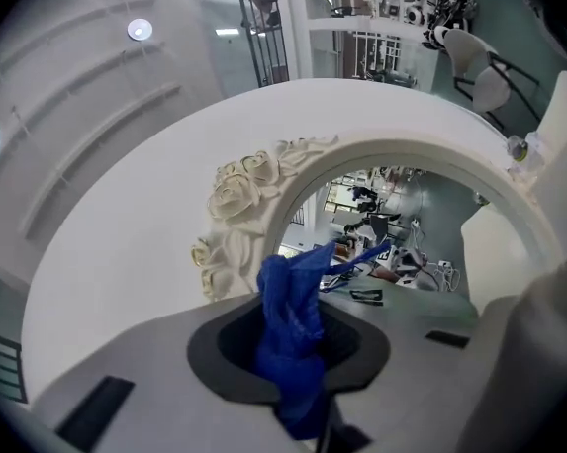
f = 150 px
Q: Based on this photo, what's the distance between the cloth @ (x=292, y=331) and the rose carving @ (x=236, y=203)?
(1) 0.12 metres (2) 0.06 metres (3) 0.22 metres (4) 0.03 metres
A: 1
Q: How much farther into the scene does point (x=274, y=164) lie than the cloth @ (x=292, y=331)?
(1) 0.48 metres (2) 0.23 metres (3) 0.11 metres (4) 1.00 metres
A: 3
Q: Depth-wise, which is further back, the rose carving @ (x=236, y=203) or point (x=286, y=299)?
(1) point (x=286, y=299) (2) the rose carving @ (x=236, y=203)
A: 2
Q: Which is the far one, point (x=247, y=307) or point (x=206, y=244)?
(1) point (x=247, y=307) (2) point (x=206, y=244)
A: 2
